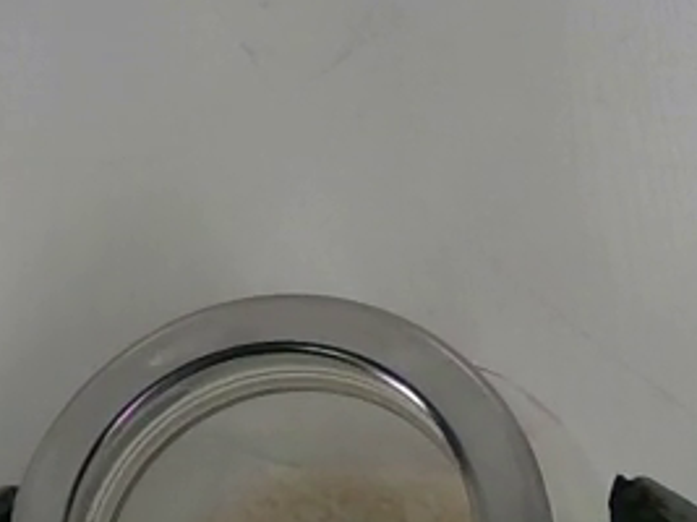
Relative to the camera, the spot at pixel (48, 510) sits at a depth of 13 cm.
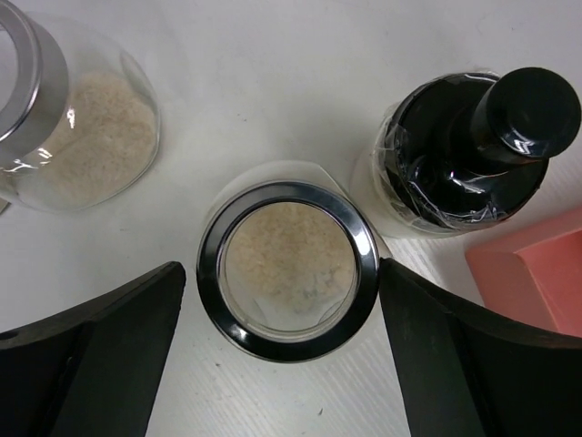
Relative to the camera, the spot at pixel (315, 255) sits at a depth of 23 cm.
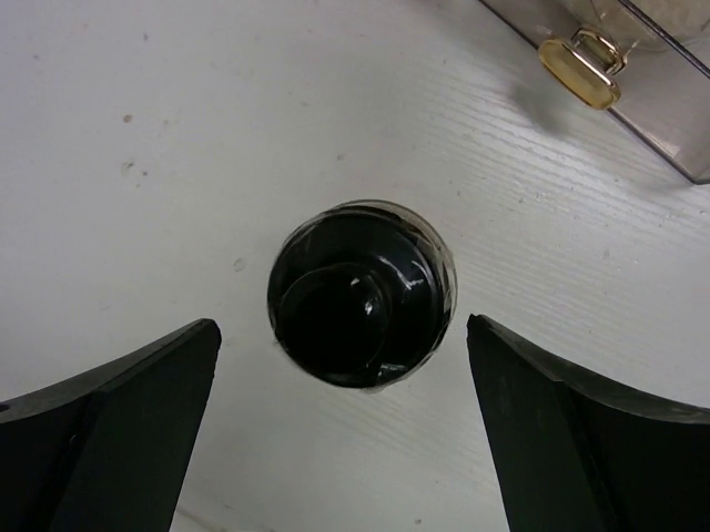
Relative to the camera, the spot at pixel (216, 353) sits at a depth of 15 cm.
